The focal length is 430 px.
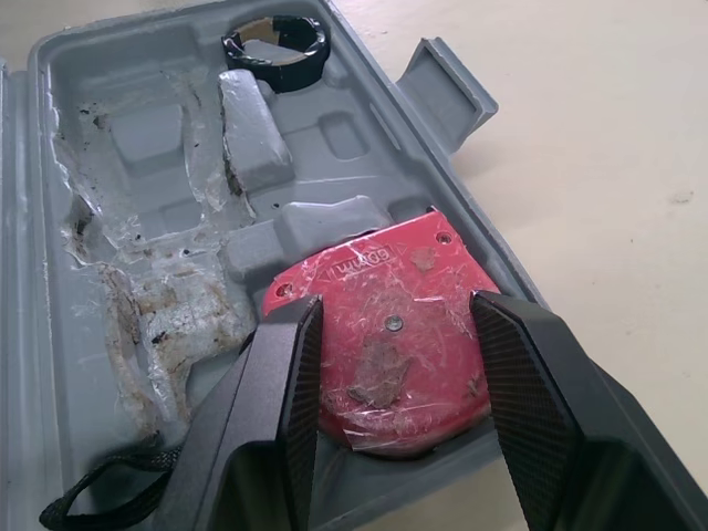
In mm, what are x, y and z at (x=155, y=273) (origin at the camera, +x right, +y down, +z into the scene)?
(-62, 2, 134)

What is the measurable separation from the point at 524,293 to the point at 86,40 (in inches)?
7.50

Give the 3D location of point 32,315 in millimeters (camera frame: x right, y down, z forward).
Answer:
(-89, 14, 118)

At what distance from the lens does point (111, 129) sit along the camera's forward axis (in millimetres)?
168

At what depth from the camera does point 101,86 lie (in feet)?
0.60

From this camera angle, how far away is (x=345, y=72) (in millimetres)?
177

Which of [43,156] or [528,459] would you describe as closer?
[528,459]

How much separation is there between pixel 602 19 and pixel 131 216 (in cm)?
25.0

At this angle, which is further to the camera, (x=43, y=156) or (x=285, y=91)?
(x=285, y=91)

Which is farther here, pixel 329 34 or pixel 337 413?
pixel 329 34

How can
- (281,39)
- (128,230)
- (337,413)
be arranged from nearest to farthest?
1. (337,413)
2. (128,230)
3. (281,39)

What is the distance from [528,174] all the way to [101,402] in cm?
16.0

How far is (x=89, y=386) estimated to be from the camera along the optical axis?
0.11m

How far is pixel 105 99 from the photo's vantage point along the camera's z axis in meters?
0.18

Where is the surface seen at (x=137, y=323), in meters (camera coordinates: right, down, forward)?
(-0.063, 0.017, 0.126)

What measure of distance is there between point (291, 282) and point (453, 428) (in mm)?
54

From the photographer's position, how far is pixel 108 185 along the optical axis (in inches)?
6.04

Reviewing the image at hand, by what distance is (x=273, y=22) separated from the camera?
0.632 ft

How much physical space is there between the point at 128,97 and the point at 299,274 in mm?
123

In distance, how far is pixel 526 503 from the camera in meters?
0.07

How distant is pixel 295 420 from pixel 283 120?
0.13 metres

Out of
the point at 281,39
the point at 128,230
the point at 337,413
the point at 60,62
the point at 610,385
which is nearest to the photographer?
the point at 610,385

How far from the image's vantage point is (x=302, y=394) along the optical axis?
0.07 meters
